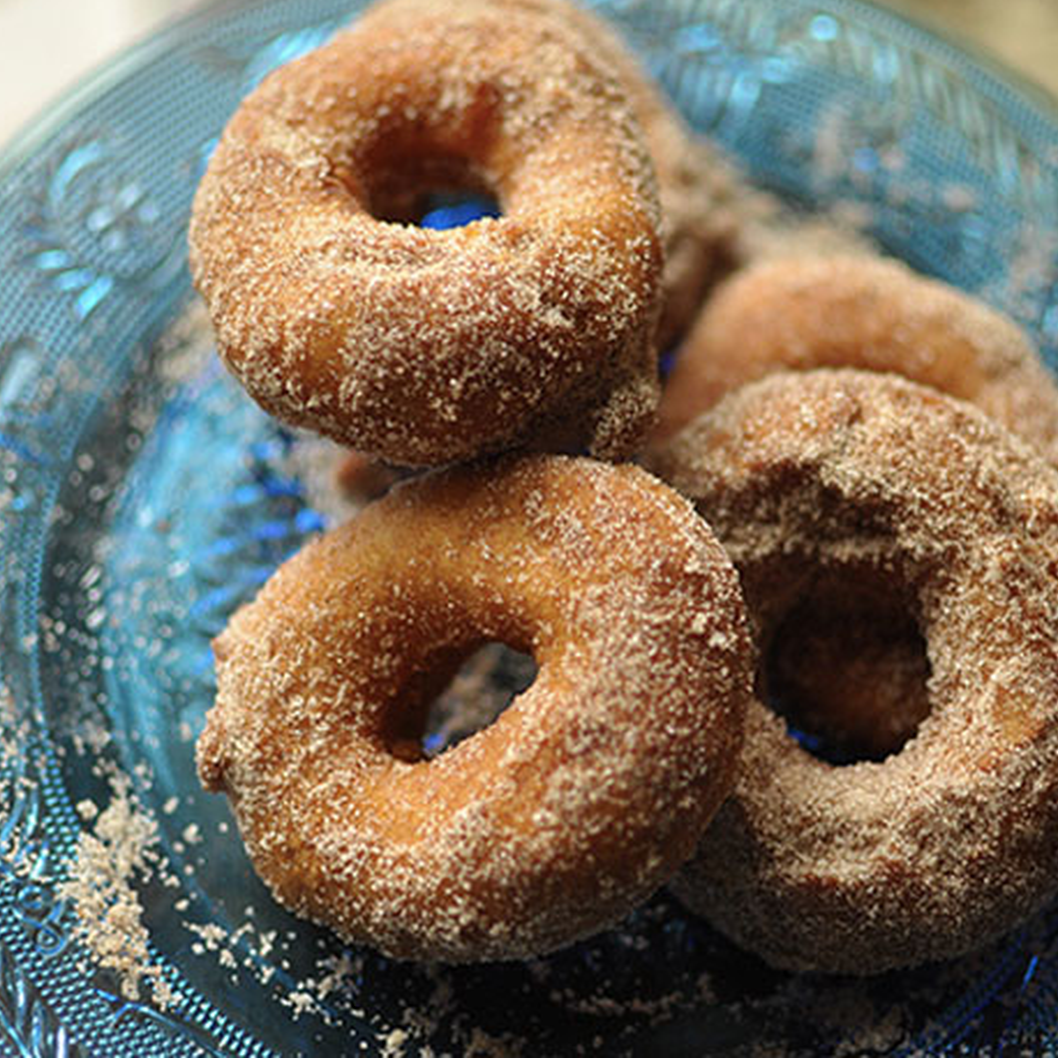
Depth estimate for the sugar-coated donut near 982,650, please. (in centimetres) Answer in JSON.
Answer:
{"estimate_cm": 32.2}
